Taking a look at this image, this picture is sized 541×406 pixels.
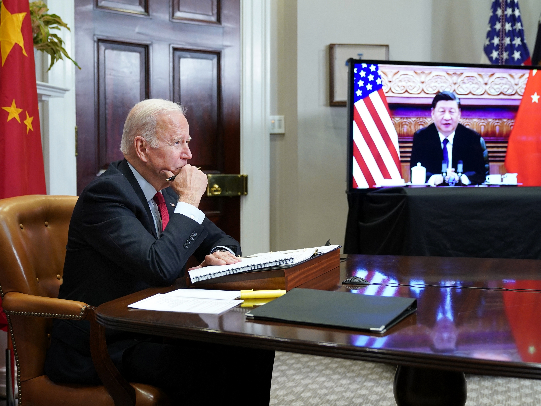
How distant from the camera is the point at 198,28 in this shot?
340cm

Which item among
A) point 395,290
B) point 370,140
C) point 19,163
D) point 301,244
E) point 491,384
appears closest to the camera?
point 395,290

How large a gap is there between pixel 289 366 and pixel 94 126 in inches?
71.6

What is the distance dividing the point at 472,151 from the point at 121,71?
7.33 ft

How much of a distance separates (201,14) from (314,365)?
231 centimetres

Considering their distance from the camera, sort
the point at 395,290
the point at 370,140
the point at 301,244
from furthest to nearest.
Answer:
the point at 301,244 > the point at 370,140 > the point at 395,290

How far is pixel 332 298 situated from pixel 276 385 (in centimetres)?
163

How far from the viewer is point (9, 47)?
2.14 meters

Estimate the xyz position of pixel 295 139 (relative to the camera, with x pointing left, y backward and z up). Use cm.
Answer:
(-17, -358, 44)

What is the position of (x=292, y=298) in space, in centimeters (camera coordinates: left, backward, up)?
(-5, -107, -20)

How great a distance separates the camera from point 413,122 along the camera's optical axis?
10.4 ft

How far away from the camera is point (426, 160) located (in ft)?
10.3

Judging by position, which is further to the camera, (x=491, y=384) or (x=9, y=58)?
(x=491, y=384)

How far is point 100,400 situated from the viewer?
123cm

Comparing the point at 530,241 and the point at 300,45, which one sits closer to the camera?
the point at 530,241

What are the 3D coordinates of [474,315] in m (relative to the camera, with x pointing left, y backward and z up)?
(-0.39, -0.98, -0.21)

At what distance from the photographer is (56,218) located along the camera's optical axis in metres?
1.68

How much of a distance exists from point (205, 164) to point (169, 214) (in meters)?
1.85

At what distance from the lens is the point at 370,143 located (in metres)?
3.08

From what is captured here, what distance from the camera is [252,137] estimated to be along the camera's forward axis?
3553 millimetres

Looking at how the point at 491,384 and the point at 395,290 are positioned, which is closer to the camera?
the point at 395,290

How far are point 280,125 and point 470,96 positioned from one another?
1249 millimetres

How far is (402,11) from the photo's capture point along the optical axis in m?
3.61
